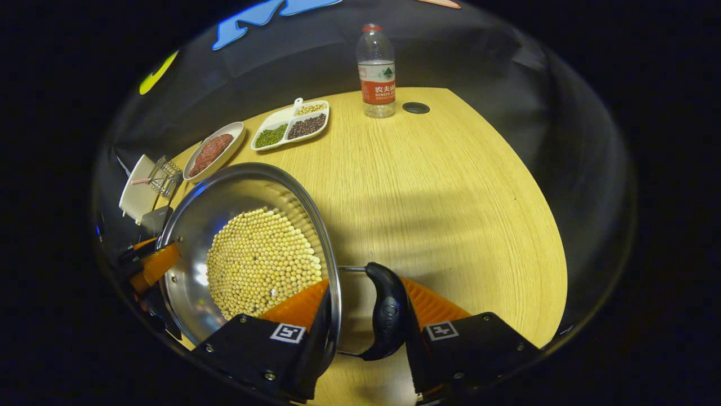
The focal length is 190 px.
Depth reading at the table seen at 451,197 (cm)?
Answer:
20.7 centimetres.
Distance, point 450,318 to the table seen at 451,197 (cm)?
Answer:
17.1 centimetres.
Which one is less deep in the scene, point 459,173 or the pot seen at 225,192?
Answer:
The pot seen at 225,192.
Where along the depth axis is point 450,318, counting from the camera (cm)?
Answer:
7.2 centimetres.
